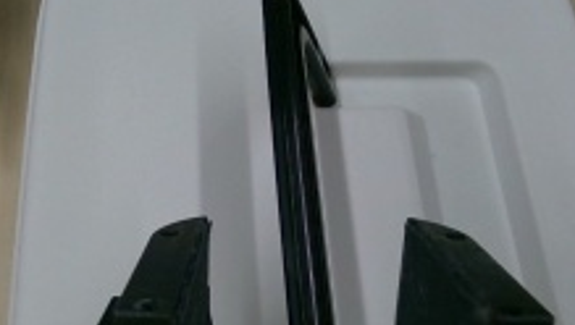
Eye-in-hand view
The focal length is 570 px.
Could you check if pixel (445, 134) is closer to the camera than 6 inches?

No.

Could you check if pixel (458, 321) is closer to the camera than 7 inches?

Yes.

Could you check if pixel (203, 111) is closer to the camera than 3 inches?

No.

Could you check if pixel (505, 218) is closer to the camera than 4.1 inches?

No.

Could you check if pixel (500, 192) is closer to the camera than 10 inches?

Yes.

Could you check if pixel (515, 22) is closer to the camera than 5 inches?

No.

